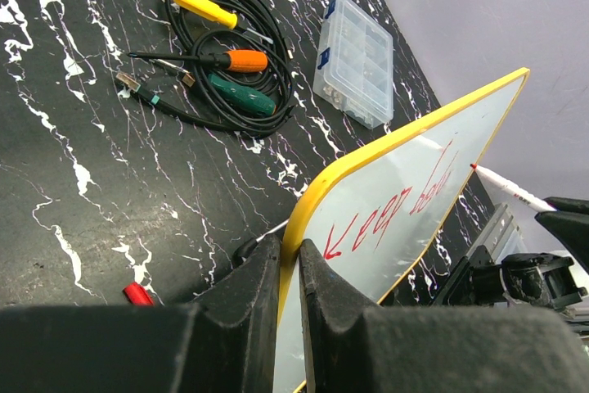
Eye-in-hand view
> If the goal is to get the white marker at (535,202) farther from the photo's vertical midline, should I tap its right or left side?
A. left B. right
A. left
> A stop to keep the red cap at (135,291) from being shoved away by the gripper should go on which side of the red cap at (135,291), left or right, in the camera's view?
A. left B. right
A. left
> Would lifting the red cap at (135,291) straight up in the picture leave it on the right side of the image?
A. yes B. no
B. no
> Which side edge of the image, right or left, would the white marker at (535,202) reach if pushed sideways along the longest route out?
A. right B. left
B. left
